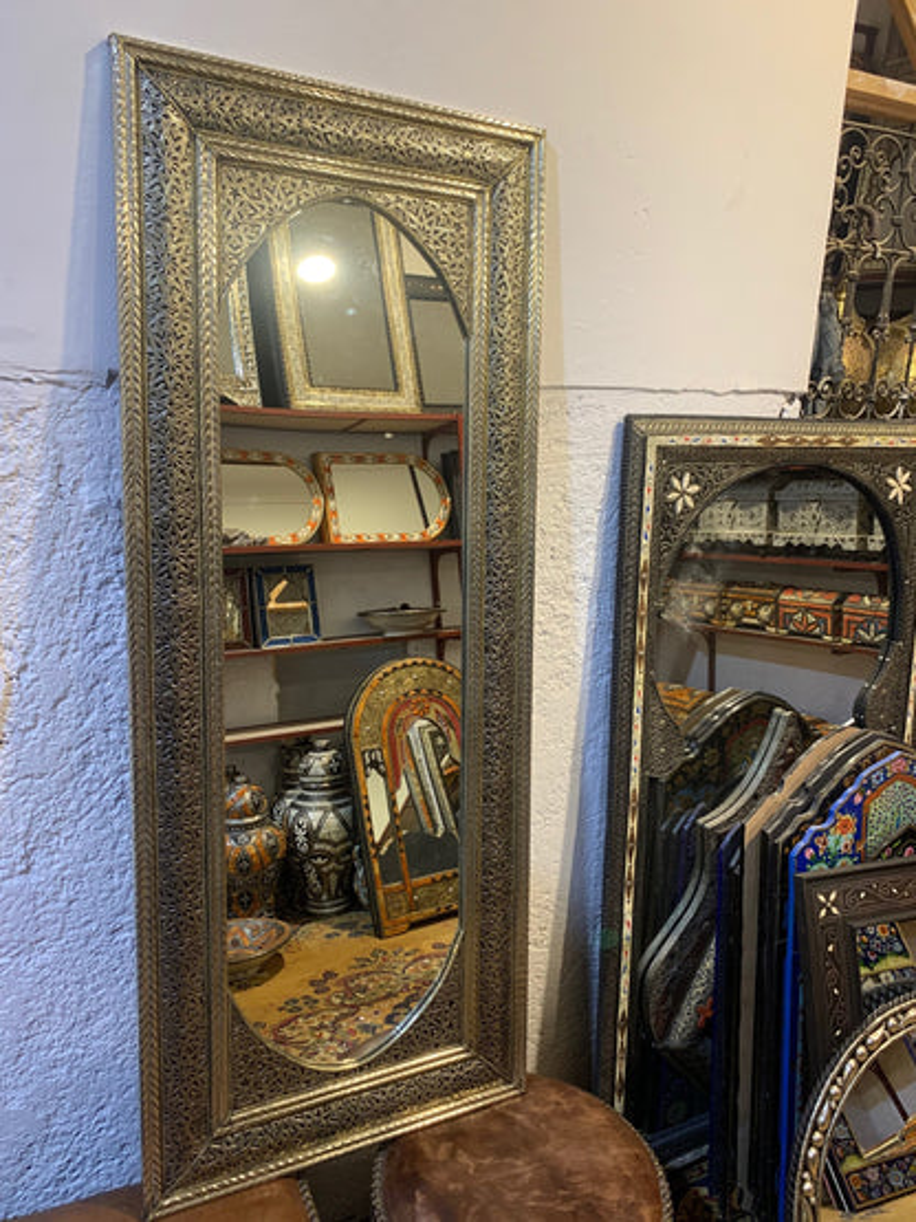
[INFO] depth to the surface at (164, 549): 4.7 feet
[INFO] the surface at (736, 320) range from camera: 6.2 feet
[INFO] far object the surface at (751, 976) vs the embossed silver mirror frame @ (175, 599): the surface at (751, 976)
